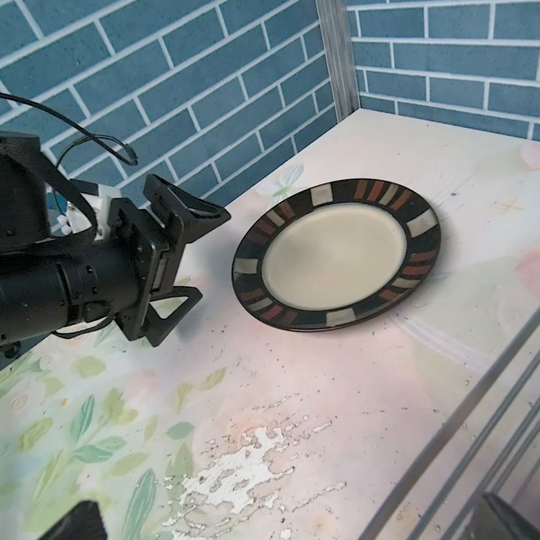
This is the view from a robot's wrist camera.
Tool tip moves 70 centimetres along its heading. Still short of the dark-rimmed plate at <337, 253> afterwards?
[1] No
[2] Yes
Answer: [1]
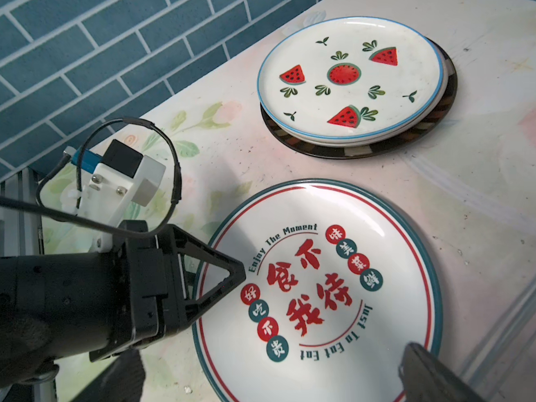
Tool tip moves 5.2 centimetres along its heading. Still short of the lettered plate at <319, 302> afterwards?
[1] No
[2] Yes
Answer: [2]
